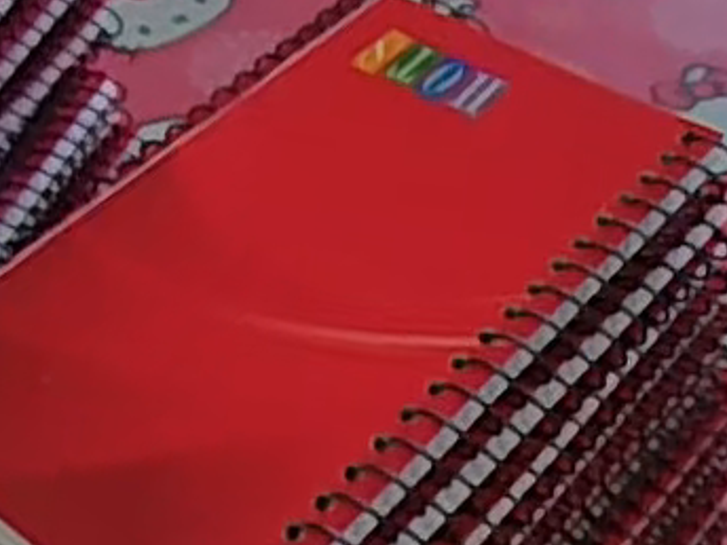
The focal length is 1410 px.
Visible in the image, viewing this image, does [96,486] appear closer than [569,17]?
Yes

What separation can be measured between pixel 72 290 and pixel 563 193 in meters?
0.084

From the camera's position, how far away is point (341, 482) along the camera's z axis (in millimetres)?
207

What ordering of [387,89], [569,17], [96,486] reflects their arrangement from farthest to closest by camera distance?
[569,17] > [387,89] > [96,486]

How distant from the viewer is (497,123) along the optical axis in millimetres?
258

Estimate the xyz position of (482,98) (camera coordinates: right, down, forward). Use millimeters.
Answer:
(22, -32, 263)

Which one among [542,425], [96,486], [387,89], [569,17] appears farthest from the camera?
[569,17]

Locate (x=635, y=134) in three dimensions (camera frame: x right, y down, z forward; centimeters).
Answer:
(4.9, -2.5, 25.1)

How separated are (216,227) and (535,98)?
6.5 centimetres

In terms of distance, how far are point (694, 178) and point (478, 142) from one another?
4.0 centimetres

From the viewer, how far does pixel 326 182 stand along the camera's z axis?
24.9 centimetres

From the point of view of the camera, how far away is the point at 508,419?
225mm

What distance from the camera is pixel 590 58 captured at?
2.358ft

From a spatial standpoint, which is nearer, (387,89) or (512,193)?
(512,193)

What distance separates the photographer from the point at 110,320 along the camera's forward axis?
233 mm

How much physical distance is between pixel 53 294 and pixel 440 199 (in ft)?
0.218

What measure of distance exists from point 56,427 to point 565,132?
4.04 inches

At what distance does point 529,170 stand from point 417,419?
0.188ft

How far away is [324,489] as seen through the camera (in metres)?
0.207

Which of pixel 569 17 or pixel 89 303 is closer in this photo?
pixel 89 303

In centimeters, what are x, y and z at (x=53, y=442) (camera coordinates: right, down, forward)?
(-4.7, 2.6, 21.8)

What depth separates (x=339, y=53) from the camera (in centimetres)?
27.6

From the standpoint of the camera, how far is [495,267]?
23.2cm
